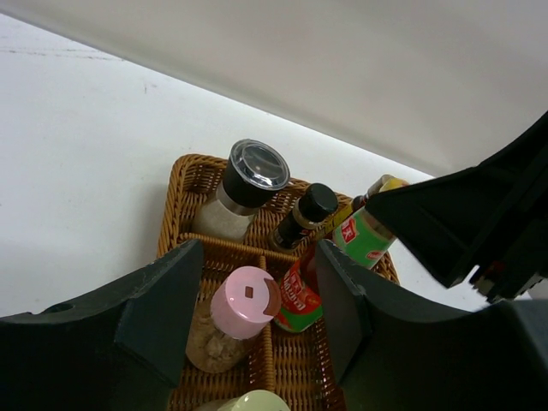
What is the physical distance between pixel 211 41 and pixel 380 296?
0.60 m

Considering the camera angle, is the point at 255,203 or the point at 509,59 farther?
the point at 509,59

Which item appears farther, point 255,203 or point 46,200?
point 46,200

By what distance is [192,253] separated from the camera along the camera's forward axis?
13.4cm

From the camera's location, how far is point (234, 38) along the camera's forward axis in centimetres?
57.1

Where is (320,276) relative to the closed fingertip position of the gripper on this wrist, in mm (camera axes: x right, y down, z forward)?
(25, 9, -19)

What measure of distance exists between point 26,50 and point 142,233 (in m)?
0.34

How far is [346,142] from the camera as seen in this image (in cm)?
72.3

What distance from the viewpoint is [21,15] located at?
1.689 feet

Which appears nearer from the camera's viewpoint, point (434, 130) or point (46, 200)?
point (46, 200)

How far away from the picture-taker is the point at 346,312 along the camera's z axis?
0.09 m

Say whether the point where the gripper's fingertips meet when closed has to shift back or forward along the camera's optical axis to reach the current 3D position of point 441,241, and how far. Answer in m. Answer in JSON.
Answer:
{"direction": "forward", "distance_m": 0.039}

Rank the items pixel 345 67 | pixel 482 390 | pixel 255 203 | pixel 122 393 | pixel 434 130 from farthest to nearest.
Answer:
1. pixel 434 130
2. pixel 345 67
3. pixel 255 203
4. pixel 122 393
5. pixel 482 390

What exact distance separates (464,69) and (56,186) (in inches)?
28.14

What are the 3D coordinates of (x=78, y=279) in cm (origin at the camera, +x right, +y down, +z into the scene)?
(-17.9, 6.6, 31.3)

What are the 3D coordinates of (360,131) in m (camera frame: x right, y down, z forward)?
(0.207, -0.175, 0.740)

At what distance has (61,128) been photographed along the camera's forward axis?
0.41 metres

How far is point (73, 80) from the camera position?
1.555 ft

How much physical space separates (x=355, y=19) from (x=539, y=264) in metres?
0.54

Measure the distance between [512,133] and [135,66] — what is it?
820 millimetres

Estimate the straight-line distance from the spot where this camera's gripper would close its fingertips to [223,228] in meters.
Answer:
0.21

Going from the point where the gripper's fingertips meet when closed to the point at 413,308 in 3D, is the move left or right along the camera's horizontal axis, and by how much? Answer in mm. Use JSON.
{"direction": "right", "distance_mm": 35}

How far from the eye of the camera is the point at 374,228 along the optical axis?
24.3 centimetres

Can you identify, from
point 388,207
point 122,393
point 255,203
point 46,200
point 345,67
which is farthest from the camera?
point 345,67

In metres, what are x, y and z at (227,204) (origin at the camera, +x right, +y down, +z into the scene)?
(-0.041, -0.006, 0.335)

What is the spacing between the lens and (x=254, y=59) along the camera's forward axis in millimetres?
603

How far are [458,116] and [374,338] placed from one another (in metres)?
0.80
